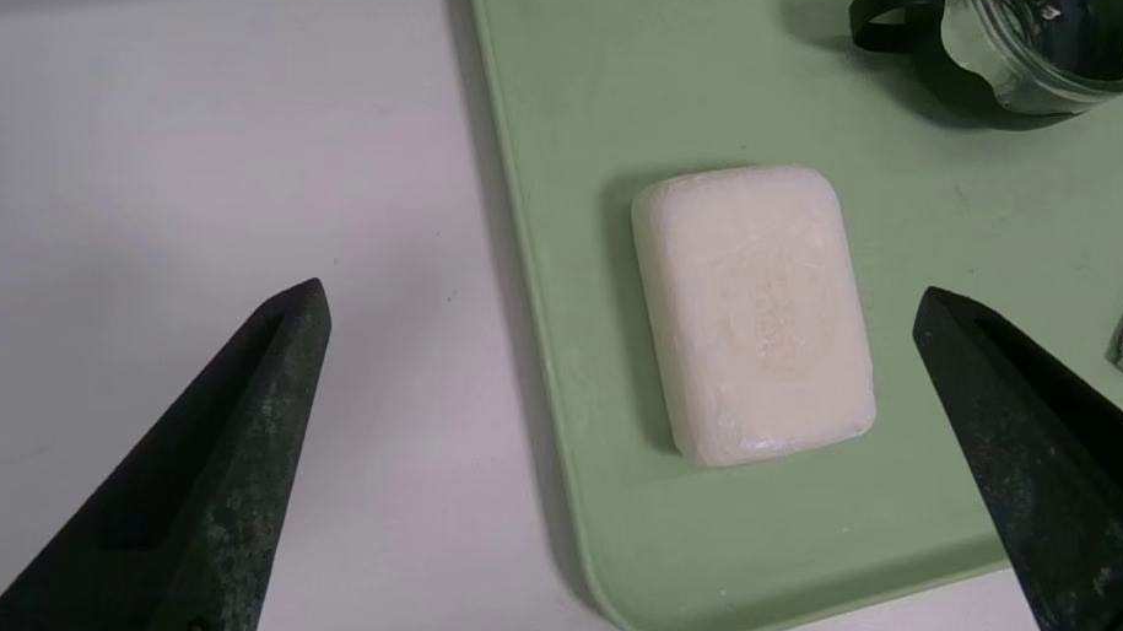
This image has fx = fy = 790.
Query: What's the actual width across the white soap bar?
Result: About 0.063 metres.
